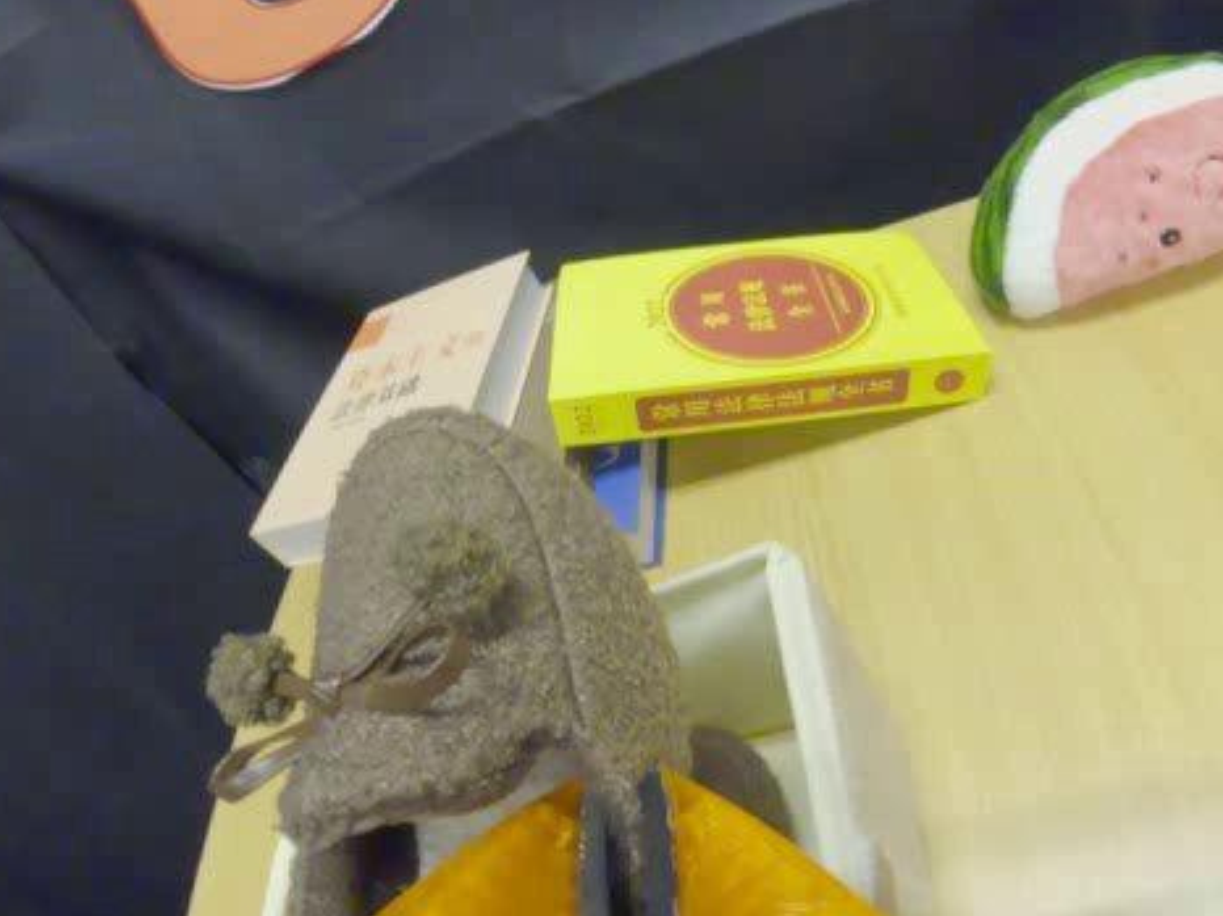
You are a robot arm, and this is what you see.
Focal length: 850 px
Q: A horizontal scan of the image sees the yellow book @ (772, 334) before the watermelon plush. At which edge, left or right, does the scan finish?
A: Right.
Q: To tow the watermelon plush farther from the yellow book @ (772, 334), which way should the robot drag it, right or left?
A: Right.
